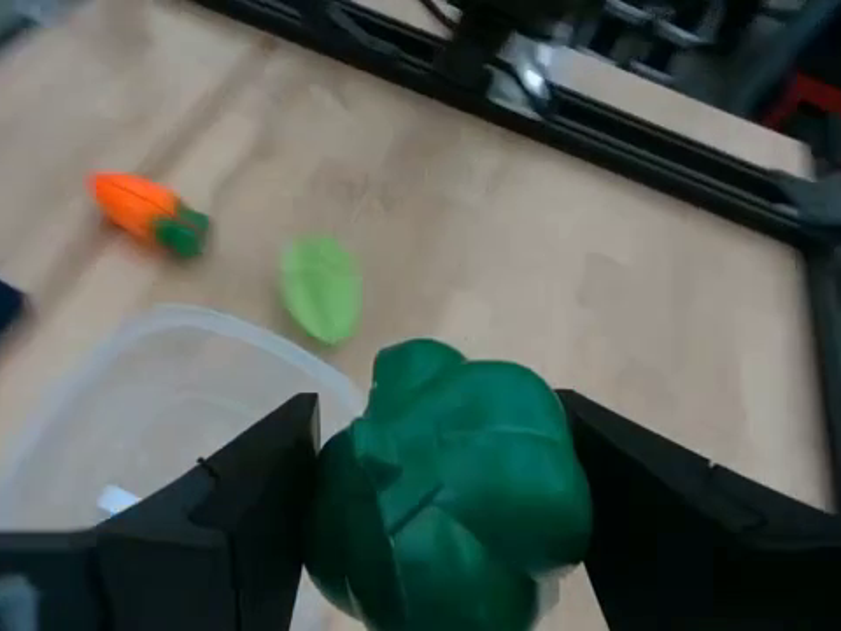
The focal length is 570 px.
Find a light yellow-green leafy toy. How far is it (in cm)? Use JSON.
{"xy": [319, 279], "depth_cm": 38.8}
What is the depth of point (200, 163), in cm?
47.5
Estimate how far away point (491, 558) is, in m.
0.08
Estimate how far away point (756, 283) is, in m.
0.57
